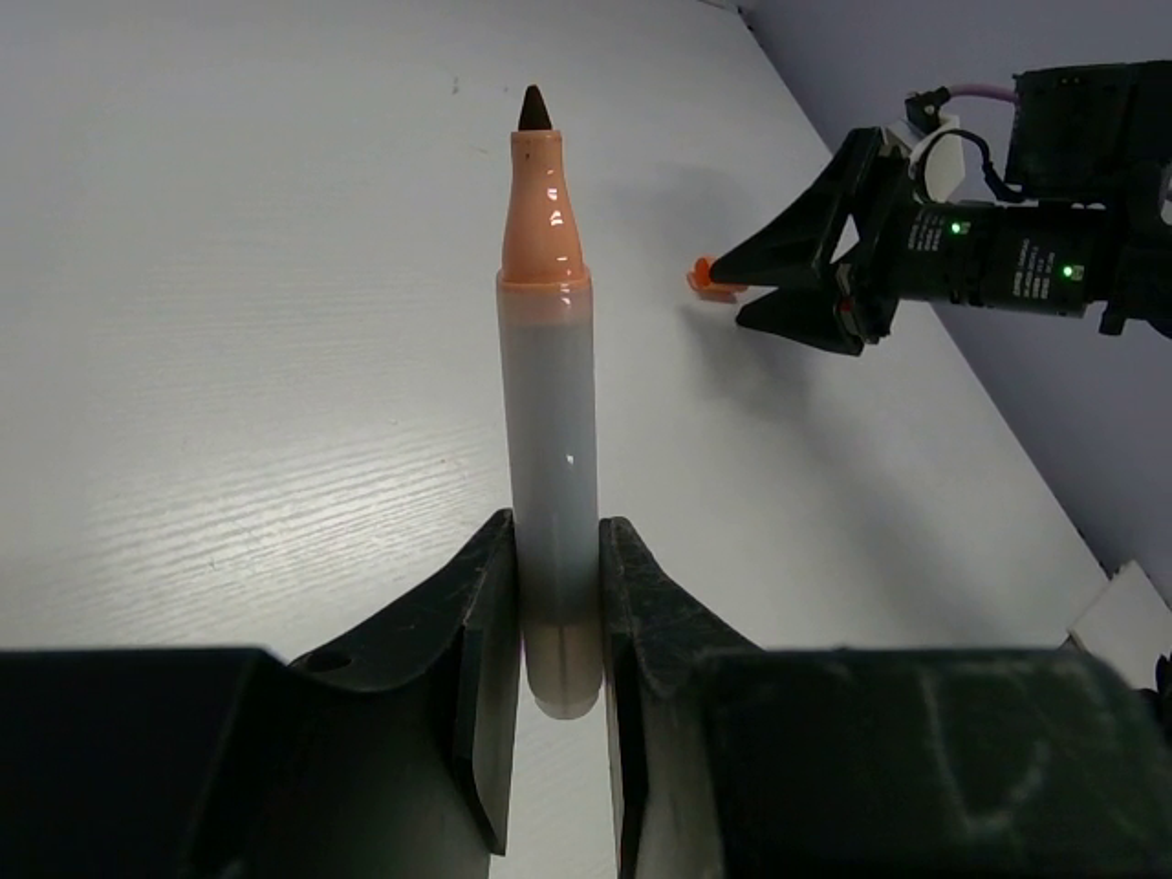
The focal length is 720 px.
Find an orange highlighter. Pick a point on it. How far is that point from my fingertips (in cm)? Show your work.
Where the fingertips would meet: pixel (563, 528), depth ≈ 14.9 cm
Orange highlighter: pixel (542, 282), depth ≈ 10.0 cm
Ahead = object depth - fingertip depth = 10.0 - 14.9 = -4.9 cm
Right of the fingertips ≈ -0.1 cm
Down from the fingertips ≈ -3.9 cm
Straight-line distance = sqrt(ahead^2 + right^2 + down^2) = sqrt((-4.9)^2 + (-0.1)^2 + (-3.9)^2) = 6.3 cm
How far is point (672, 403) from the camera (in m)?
0.426
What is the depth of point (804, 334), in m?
0.480
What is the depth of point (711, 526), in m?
0.396
